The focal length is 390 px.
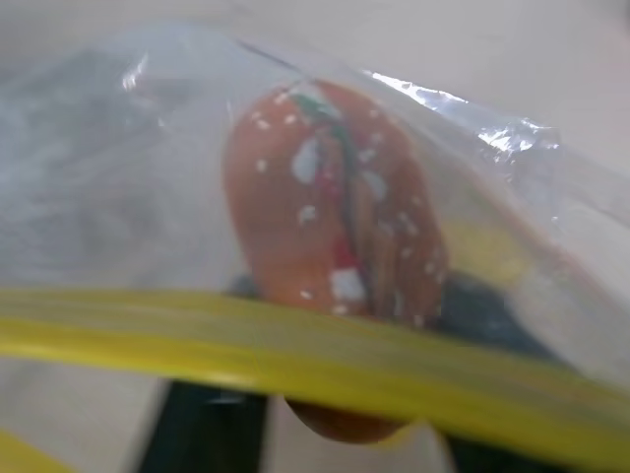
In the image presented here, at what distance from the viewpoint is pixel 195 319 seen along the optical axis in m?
0.072

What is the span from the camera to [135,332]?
6.8 centimetres

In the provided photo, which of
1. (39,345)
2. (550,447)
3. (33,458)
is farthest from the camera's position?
(33,458)

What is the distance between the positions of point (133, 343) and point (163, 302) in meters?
0.015

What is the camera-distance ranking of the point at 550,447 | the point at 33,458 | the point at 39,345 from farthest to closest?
the point at 33,458 > the point at 39,345 > the point at 550,447

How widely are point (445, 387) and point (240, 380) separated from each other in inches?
1.29

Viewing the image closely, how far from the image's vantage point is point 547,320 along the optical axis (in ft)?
0.458

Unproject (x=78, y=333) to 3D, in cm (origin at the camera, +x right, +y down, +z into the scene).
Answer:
(-4.2, 1.8, 7.1)

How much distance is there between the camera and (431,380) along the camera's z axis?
6.3cm

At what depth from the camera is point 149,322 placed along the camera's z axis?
7.1 centimetres

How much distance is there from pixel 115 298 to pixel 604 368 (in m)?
0.158

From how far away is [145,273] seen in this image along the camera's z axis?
13.9 centimetres

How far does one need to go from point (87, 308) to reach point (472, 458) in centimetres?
7.6

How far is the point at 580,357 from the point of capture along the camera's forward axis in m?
0.136

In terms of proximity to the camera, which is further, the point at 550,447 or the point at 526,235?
the point at 526,235

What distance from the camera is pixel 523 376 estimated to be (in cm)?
6.6

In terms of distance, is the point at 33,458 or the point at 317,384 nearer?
the point at 317,384

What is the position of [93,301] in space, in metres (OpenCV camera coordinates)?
(-0.046, 0.013, 0.082)

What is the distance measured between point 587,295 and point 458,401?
0.122 m

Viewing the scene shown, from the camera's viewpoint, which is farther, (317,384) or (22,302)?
(22,302)

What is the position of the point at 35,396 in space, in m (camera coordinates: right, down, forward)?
(-0.084, 0.049, 0.118)

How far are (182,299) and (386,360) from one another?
0.042m

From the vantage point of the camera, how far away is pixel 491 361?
67mm
